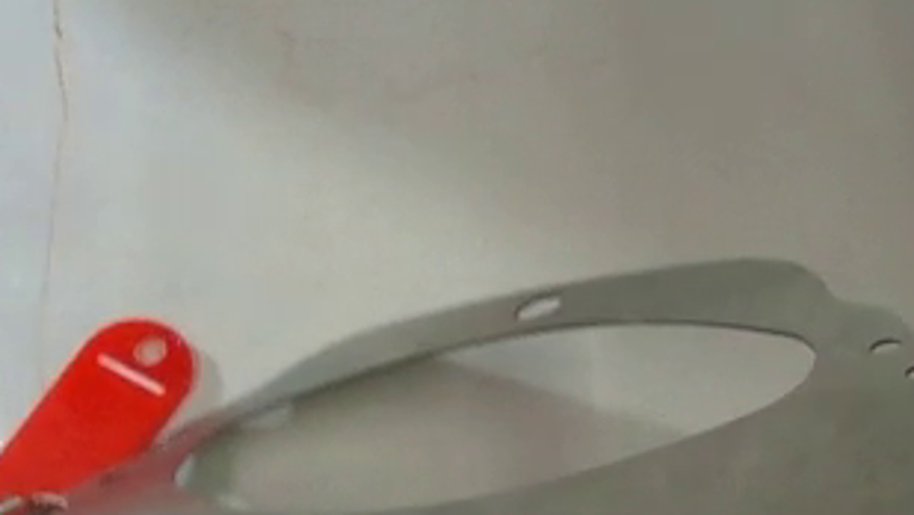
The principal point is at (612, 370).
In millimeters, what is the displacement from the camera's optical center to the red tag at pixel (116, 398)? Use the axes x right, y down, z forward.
(-93, 5, 219)
